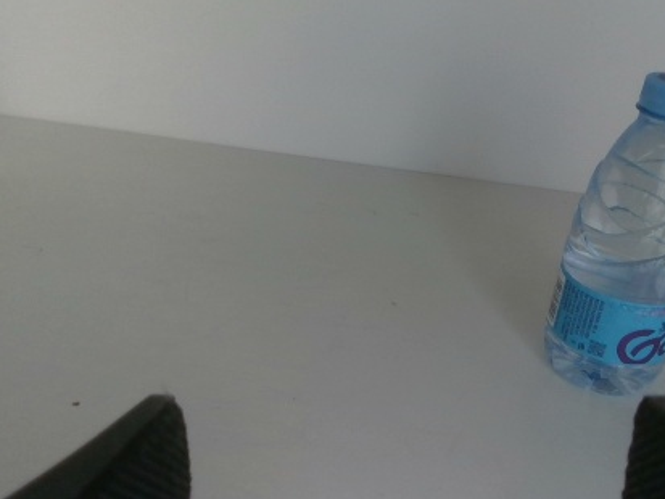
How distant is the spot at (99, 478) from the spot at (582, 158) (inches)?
Approx. 23.2 inches
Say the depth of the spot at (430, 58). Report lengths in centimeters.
Approx. 59.3 centimeters
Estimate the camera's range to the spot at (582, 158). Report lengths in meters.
Approx. 0.615 meters
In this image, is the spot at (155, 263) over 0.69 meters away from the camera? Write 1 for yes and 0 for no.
0
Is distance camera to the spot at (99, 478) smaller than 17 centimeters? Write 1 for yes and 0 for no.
1
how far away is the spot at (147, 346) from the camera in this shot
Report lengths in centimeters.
Approx. 39.2 centimeters
